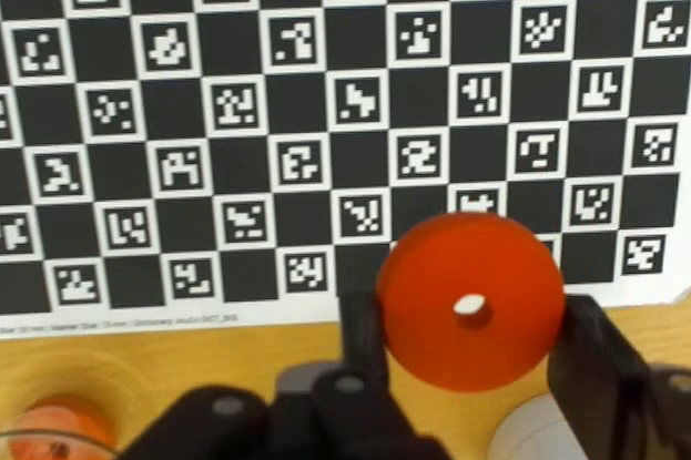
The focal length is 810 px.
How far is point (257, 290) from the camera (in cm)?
28.8
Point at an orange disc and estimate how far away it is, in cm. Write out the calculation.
Position in the image: (468, 278)
Endpoints: (379, 302), (564, 302)
Apparent span = 564 − 379 = 185 px
Real span ≈ 3.6 cm
Distance from the camera = focal length × real span ÷ apparent span = 810 × 3.6 ÷ 185 = 15.8 cm
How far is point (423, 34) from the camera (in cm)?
25.9
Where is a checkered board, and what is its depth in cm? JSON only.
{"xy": [172, 54], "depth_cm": 25.8}
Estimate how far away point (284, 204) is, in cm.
27.7
